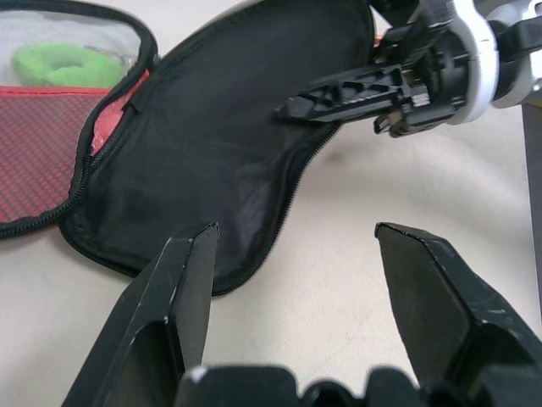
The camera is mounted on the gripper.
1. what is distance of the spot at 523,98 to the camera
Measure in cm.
That's 18.8 cm.
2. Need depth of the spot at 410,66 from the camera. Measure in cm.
18.3 cm from the camera.
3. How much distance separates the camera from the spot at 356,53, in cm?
About 20.6 cm.
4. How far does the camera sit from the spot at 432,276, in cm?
I'd estimate 7.2 cm.
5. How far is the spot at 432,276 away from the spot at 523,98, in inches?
Best guess: 6.9 in.
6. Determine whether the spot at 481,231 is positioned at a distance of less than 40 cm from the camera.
yes
